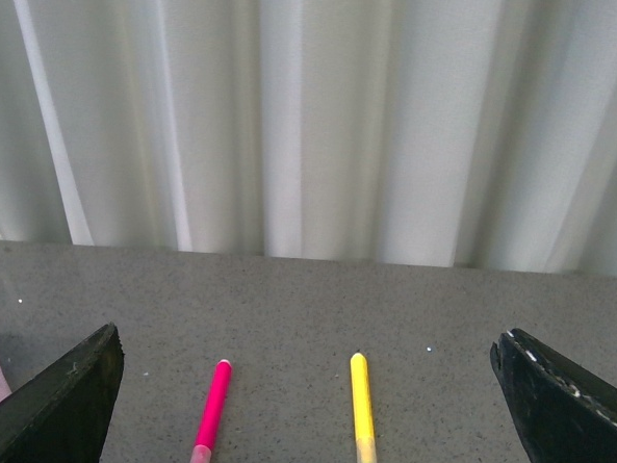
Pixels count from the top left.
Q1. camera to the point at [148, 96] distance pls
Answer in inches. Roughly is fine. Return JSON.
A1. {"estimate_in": 24}

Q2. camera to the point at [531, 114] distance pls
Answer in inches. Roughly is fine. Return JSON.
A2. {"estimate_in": 24}

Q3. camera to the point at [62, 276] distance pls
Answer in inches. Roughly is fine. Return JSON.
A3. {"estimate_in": 25}

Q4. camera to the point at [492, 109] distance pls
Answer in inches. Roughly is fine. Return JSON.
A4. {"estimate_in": 24}

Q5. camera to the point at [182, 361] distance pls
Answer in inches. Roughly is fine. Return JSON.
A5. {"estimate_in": 20}

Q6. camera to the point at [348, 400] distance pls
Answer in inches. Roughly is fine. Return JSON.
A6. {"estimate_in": 18}

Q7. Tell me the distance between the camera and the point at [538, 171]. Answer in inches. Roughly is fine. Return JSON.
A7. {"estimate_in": 25}

